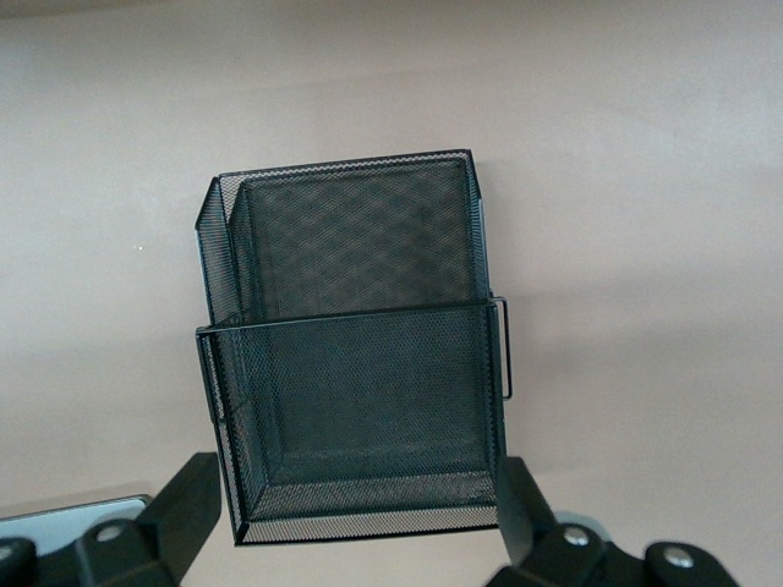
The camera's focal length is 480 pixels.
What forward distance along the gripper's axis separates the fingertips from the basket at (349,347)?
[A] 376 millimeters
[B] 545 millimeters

A

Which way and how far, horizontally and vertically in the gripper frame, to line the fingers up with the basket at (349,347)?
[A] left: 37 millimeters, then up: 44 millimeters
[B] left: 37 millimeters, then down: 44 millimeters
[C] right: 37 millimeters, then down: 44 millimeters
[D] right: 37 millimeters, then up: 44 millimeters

B

